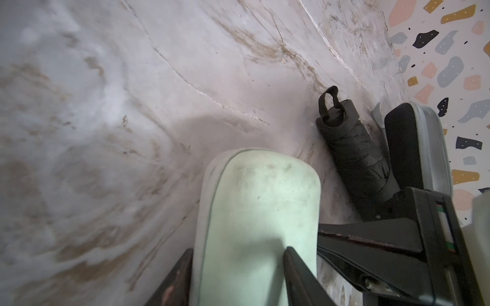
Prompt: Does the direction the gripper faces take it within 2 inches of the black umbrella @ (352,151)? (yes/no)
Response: no

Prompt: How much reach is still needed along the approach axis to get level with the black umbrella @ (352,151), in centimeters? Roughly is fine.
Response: around 10 centimeters

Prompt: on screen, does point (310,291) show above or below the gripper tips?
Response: below

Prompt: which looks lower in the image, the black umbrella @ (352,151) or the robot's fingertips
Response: the robot's fingertips

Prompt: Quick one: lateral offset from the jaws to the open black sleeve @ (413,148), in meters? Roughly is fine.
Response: 0.23 meters to the right

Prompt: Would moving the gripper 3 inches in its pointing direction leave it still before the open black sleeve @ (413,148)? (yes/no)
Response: yes

